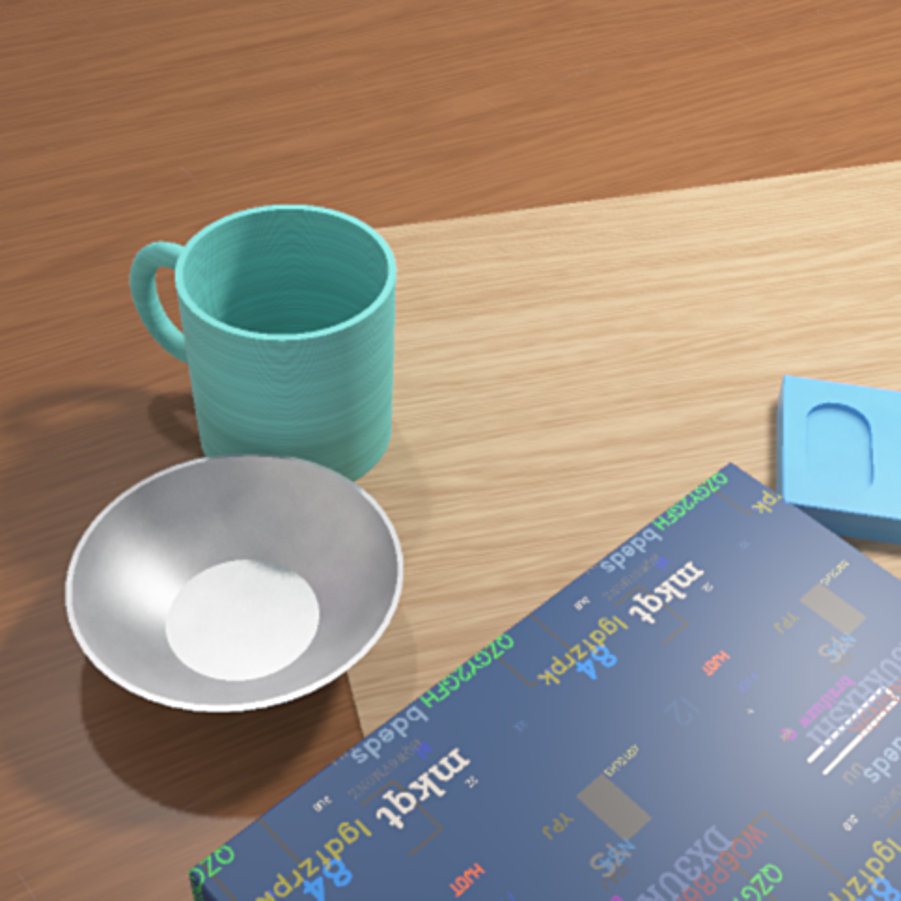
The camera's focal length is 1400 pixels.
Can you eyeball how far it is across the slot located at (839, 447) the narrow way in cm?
2.8
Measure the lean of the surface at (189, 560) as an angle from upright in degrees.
55
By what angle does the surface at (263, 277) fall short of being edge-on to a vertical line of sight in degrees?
1
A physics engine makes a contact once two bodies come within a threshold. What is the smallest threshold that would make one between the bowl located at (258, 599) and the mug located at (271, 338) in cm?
0.6
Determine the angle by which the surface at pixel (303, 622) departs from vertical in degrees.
90
